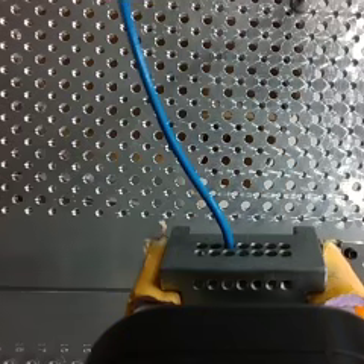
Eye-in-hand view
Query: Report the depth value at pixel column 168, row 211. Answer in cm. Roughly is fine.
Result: 41 cm
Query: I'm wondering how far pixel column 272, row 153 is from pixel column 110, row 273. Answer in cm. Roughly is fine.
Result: 18 cm
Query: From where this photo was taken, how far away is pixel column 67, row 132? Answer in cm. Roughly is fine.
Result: 41 cm
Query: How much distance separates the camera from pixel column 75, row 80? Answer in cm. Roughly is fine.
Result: 41 cm
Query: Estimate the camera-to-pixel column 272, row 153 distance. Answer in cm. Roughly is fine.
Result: 40 cm
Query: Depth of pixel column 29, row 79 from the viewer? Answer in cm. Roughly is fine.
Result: 41 cm
